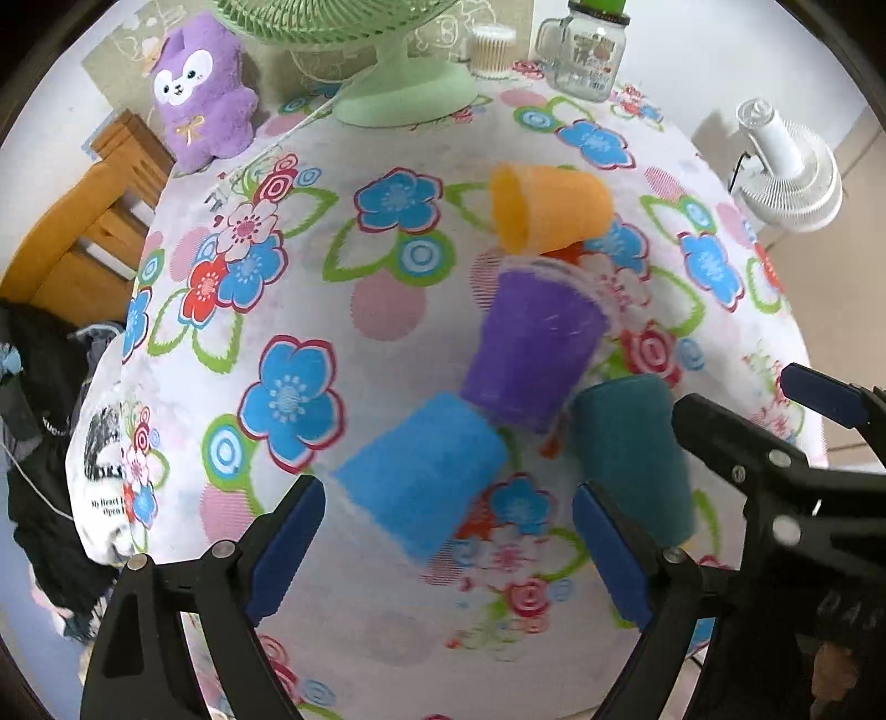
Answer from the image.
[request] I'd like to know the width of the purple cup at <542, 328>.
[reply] The true width of the purple cup at <542, 328> is 59 millimeters.
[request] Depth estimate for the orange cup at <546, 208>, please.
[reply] The depth of the orange cup at <546, 208> is 173 millimeters.
